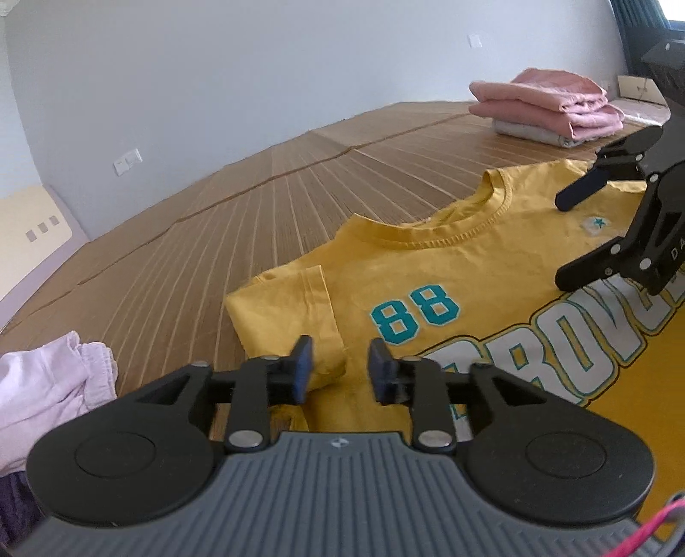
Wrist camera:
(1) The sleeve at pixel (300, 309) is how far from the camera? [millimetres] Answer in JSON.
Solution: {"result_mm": 224}
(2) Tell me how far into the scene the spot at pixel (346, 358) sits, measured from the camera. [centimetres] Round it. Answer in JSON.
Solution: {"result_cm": 17}
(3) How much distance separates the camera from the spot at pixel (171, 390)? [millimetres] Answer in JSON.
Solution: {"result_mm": 80}
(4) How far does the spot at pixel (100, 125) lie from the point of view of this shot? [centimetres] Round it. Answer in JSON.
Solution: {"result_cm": 117}
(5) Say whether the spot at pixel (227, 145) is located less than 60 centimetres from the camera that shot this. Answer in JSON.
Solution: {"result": false}
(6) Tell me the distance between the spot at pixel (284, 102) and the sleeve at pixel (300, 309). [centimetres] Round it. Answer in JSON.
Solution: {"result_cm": 148}
